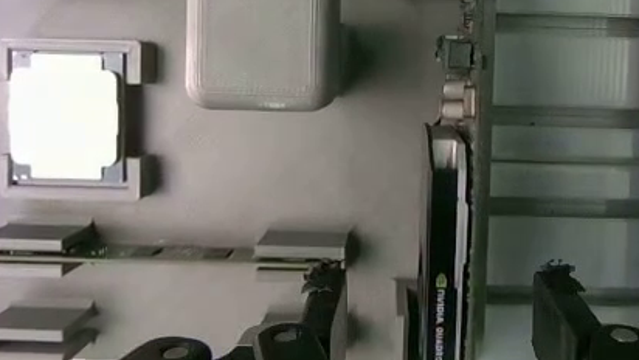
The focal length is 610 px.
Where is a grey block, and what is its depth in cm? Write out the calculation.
Position in the image: (261, 34)
Endpoints: (187, 34), (339, 37)
Span in pixels = sqrt((339 - 187)^2 + (37 - 34)^2) = 152 px
Actual span: about 2.9 cm
Distance from the camera = focal length * actual span / span in pixels = 610 * 2.9 / 152 = 11.6 cm
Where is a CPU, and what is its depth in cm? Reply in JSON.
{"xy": [65, 117], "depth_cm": 24.2}
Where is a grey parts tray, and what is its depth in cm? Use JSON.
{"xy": [360, 145], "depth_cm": 26.0}
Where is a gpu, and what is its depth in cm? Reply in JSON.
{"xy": [449, 253], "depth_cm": 18.9}
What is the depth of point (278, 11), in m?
0.117
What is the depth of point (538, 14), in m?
0.263
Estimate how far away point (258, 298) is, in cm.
26.0
